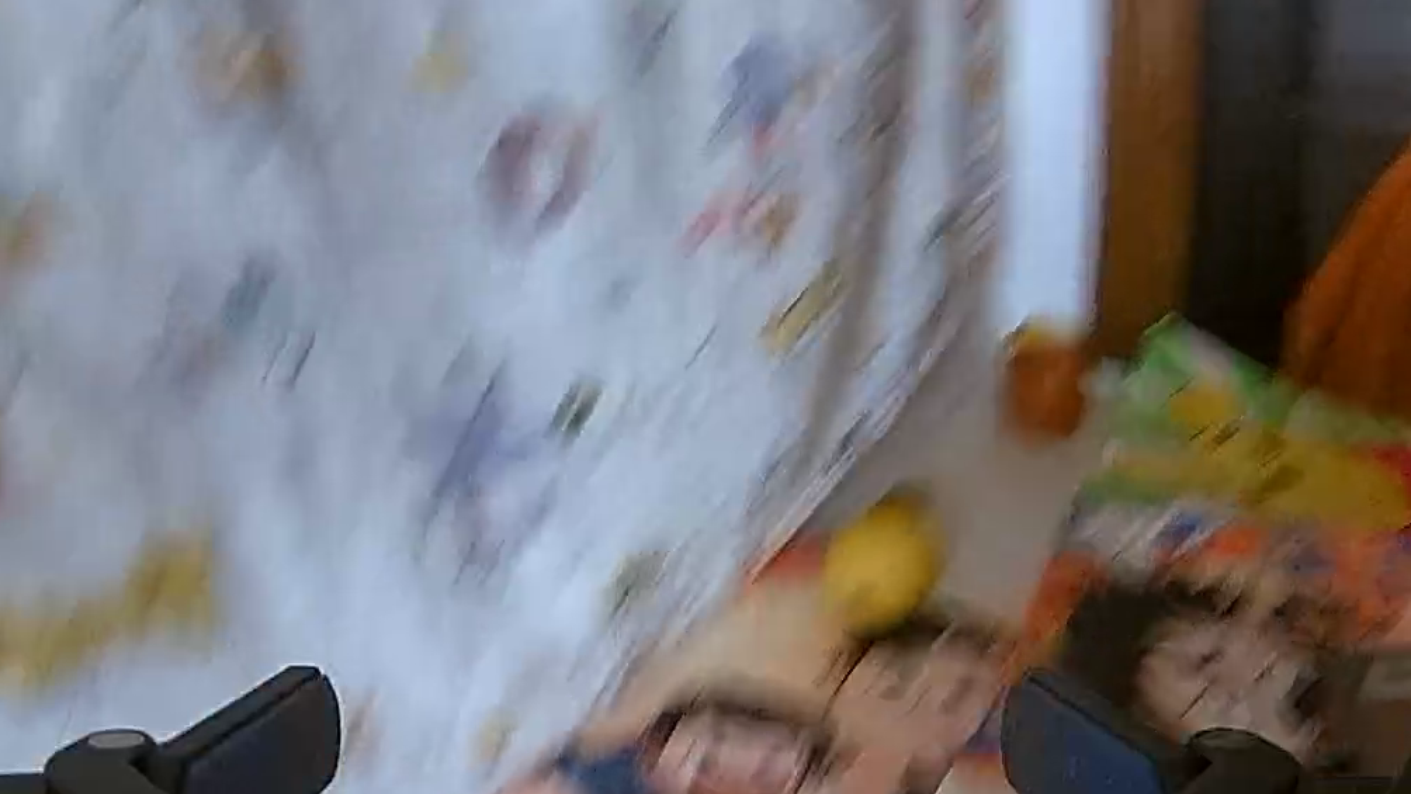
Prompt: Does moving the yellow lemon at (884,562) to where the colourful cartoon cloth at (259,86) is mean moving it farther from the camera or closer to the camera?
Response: closer

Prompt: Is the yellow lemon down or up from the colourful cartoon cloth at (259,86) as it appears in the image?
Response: down

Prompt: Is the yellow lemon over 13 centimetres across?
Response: no

